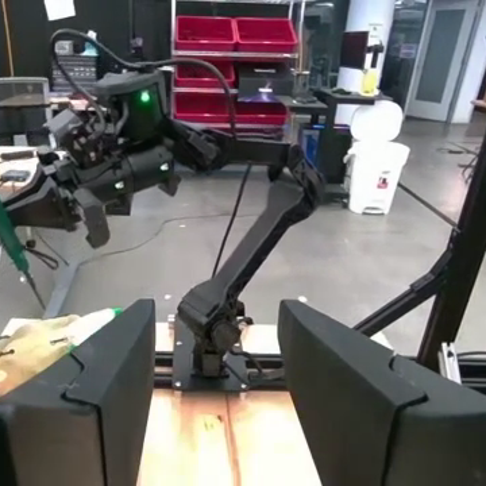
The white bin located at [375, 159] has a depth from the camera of 352.4 centimeters.
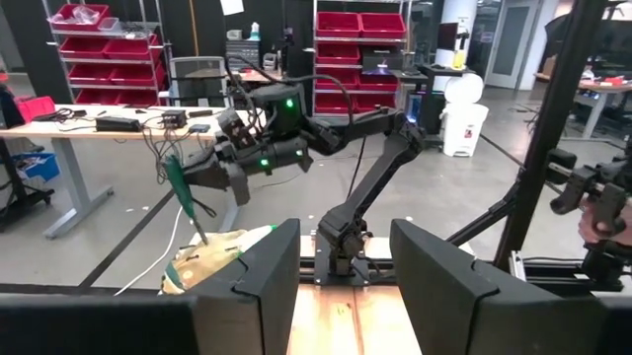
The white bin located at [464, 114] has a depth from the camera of 350.7 centimeters.
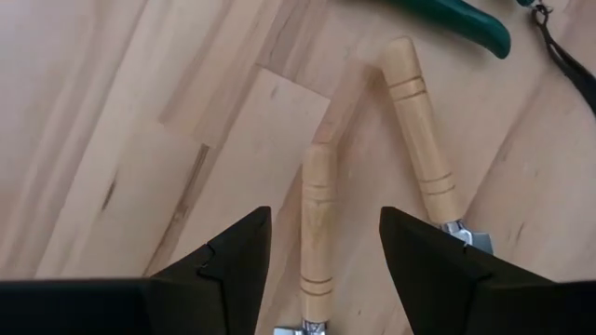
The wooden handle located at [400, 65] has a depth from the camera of 13.9 centimeters.
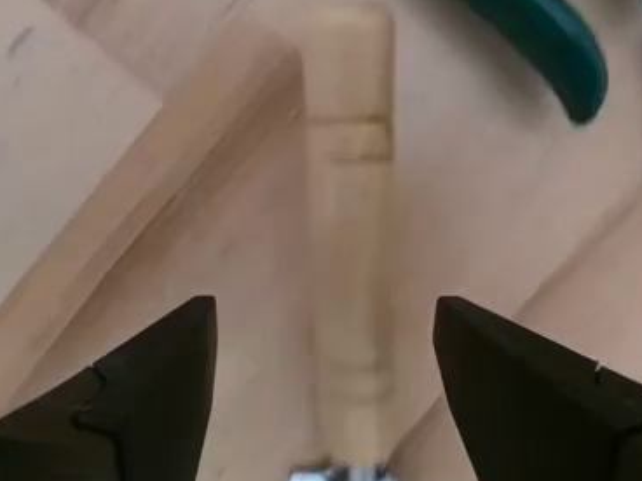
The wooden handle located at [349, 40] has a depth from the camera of 9.8 centimeters.
